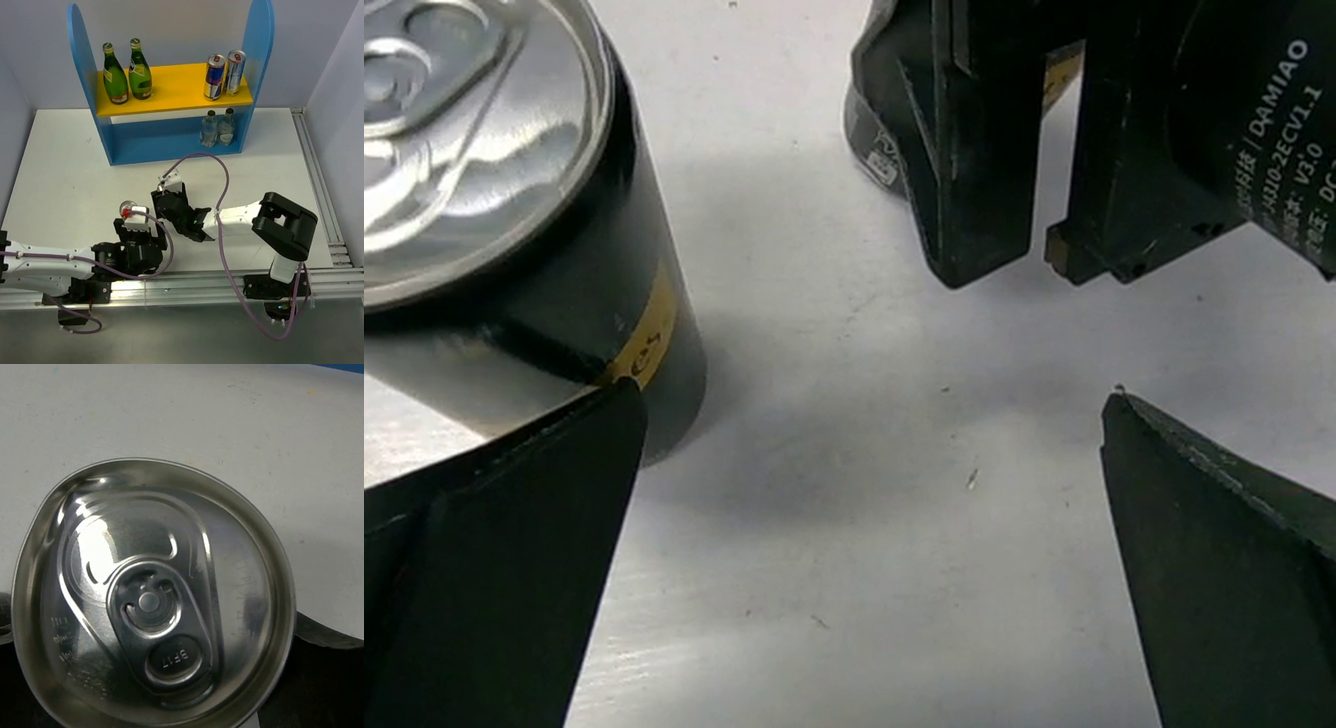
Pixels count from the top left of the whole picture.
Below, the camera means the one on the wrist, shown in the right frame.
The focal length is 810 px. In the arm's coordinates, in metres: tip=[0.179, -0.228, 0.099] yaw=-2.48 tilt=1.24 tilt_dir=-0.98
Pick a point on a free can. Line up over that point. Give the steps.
Free can: at (440, 161)
Going straight down, the gripper lands at: (821, 480)
Offset right in the image ~ -0.061 m
Offset up in the image ~ 0.015 m
Image right, in the arm's axes = (cos(yaw), sin(yaw)) = (cos(-2.48), sin(-2.48)) = (-0.789, -0.614)
Image up, in the arm's axes = (-sin(yaw), cos(yaw)) = (0.614, -0.789)
Move = offset right * image right + offset up * image up = -0.061 * (-0.789, -0.614) + 0.015 * (0.614, -0.789) = (0.057, 0.026) m
Goal = tip + move = (0.179, -0.228) + (0.057, 0.026) = (0.236, -0.202) m
Length of the move = sqrt(0.057**2 + 0.026**2) = 0.063 m
Lined up already (within 0.02 m)? 0.063 >= 0.02, so no
